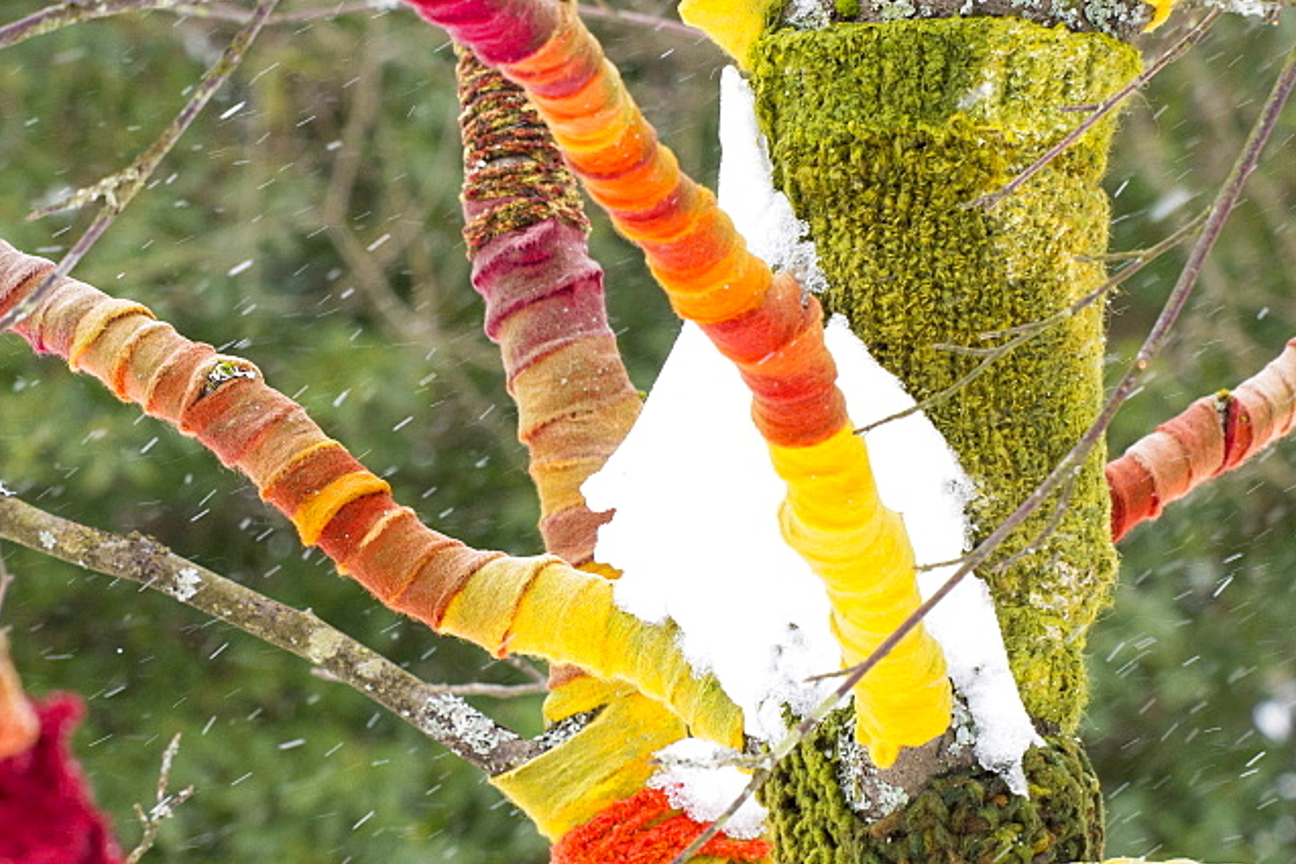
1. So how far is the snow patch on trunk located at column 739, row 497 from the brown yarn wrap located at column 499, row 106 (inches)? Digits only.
18.7
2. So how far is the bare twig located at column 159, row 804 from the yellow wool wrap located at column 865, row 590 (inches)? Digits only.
22.0
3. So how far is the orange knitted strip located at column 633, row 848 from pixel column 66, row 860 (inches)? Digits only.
32.5
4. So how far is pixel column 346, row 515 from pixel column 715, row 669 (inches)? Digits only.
9.0
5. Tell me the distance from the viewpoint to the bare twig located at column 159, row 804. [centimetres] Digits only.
170.9
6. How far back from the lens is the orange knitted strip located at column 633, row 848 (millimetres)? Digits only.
1700
